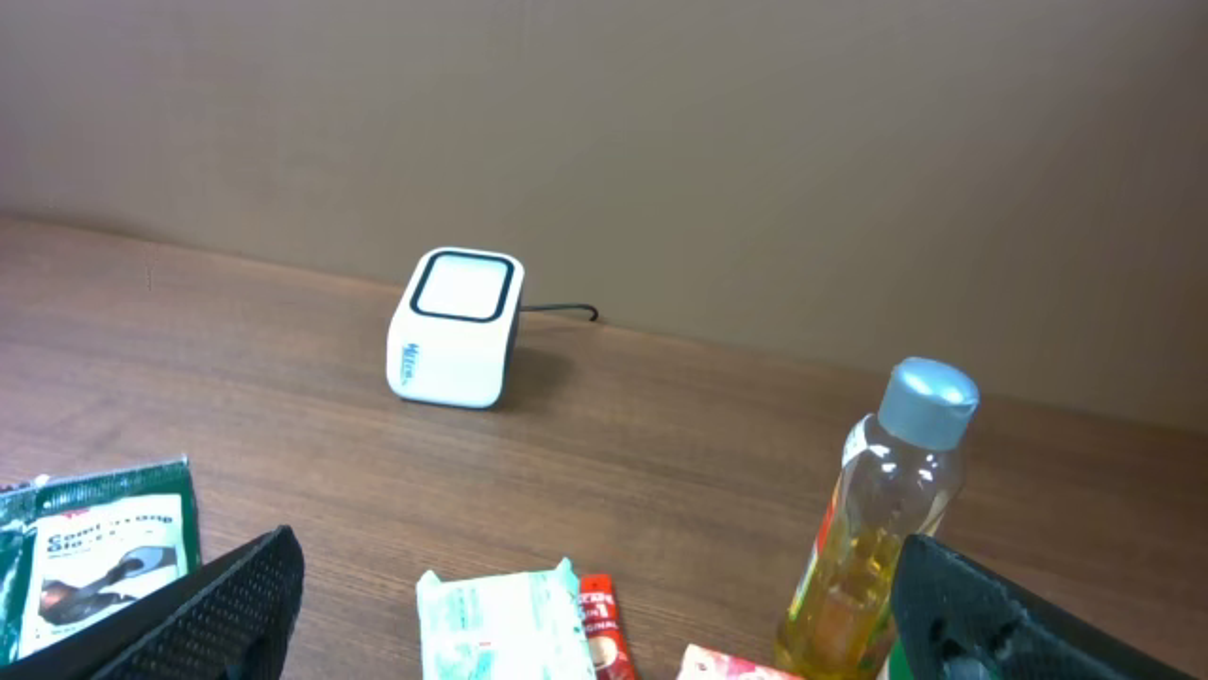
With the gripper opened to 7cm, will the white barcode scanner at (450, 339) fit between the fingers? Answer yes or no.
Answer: No.
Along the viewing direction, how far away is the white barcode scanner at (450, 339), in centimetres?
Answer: 45.3cm.
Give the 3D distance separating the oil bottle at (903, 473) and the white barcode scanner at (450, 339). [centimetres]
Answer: 31.9cm.
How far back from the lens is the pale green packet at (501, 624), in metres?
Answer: 0.263m.
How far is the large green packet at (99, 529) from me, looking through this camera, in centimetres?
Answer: 30.9cm.
